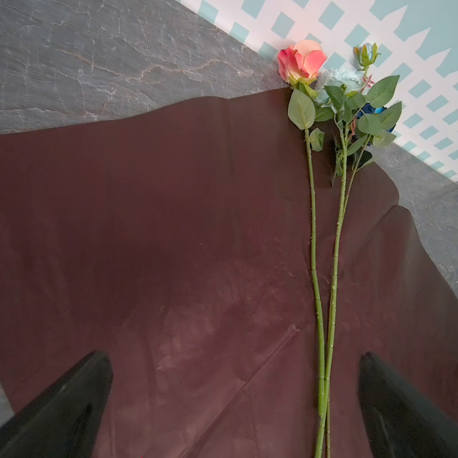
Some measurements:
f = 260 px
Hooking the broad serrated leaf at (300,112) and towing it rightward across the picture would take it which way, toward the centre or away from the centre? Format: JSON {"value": "away from the centre"}
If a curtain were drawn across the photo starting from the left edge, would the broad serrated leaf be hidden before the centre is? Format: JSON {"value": "no"}
